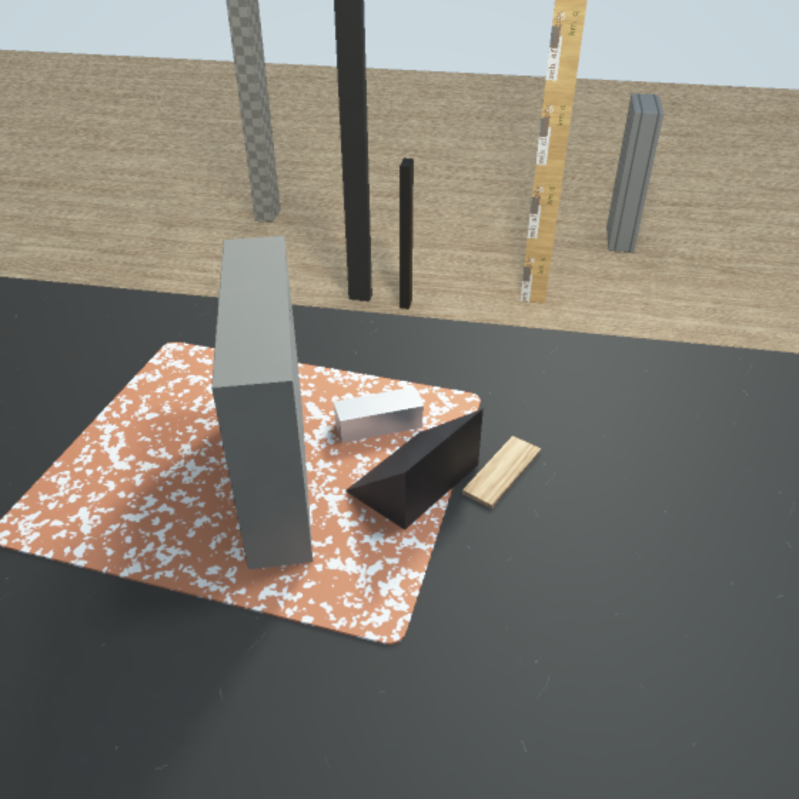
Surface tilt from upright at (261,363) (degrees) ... 90 degrees
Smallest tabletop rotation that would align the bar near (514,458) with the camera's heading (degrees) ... 36 degrees
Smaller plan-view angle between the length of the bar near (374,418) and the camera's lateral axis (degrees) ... 16 degrees
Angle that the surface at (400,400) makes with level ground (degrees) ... 0 degrees
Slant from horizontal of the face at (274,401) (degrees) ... 90 degrees
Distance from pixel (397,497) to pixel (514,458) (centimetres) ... 12 centimeters
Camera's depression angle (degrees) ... 39 degrees
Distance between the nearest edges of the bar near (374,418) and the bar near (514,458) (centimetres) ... 7 centimeters
